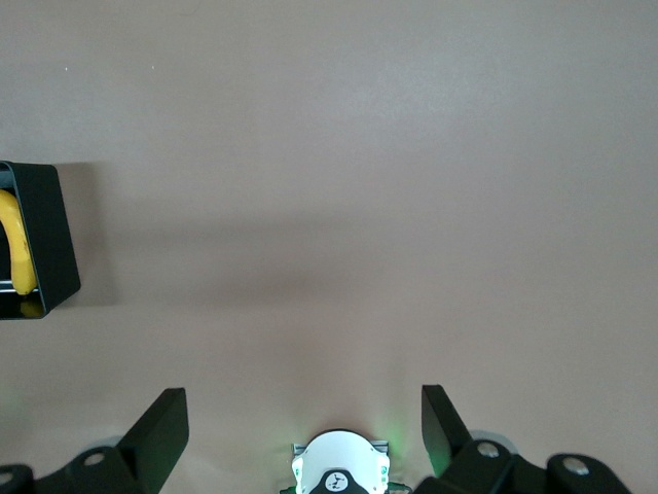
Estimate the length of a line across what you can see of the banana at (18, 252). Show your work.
True size ≈ 16.2 cm
Opposite edges: (7, 192), (26, 293)
Size in pixels = √((26 - 7)² + (293 - 192)²) = 103 px
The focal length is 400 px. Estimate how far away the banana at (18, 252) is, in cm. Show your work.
Distance = focal length × true size / size in pixels = 400 × 16.2 / 103 = 62.9 cm
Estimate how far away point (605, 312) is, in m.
0.68
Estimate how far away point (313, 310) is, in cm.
70.2
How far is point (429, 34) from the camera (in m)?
0.58
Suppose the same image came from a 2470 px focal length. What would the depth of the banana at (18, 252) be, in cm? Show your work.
Distance = focal length × true size / size in pixels = 2470 × 16.2 / 103 = 388.5 cm
